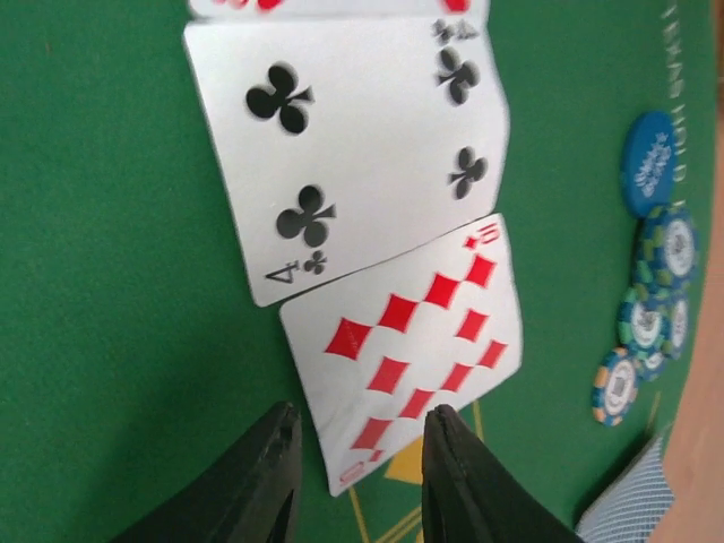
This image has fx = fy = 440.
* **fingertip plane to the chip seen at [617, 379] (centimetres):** 10
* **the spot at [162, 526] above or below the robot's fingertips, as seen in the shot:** below
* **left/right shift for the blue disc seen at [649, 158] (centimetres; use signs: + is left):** -13
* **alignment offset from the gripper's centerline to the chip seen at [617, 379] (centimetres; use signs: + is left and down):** -12, 7
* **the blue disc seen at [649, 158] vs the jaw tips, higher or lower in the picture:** higher
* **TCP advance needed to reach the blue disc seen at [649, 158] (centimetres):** 13
